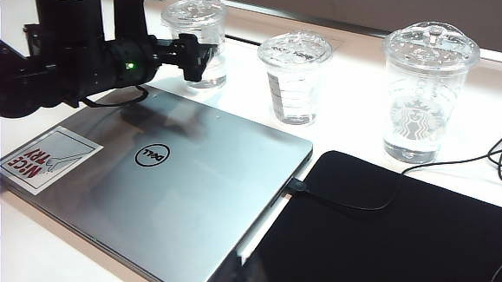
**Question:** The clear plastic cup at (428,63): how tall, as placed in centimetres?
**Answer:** It stands 15.1 cm high.

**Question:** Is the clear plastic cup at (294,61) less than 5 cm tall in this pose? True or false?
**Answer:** false

